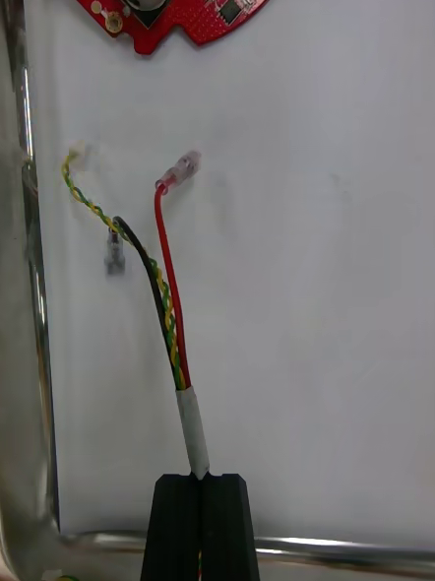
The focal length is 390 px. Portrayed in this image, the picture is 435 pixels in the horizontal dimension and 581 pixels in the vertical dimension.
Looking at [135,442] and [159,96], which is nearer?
[159,96]

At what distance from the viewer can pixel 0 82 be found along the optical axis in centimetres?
13.5

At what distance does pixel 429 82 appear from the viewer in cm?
13.7

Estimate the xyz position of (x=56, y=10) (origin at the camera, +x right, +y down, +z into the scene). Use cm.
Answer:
(-5.6, -9.8, 13.4)

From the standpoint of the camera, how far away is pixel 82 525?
0.590 ft

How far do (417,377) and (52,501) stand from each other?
0.171 metres

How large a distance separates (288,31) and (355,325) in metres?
0.109

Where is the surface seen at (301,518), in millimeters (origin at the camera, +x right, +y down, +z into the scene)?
(39, 105, 177)

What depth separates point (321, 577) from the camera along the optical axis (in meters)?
0.166

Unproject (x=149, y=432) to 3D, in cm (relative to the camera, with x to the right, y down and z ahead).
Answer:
(-3.0, 6.3, 16.9)

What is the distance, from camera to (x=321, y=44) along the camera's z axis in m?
0.135

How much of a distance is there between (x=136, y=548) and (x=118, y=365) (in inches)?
3.50

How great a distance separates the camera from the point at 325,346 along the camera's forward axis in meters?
0.158

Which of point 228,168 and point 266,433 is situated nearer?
point 228,168

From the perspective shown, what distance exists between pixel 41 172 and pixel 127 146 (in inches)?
1.37

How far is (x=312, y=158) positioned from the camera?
14.3 cm

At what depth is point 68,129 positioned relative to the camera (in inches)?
5.60

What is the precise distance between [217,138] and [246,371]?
9.2 cm

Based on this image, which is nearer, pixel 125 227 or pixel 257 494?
pixel 125 227

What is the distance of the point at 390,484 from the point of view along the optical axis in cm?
17.1

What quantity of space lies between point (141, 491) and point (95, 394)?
0.171 ft
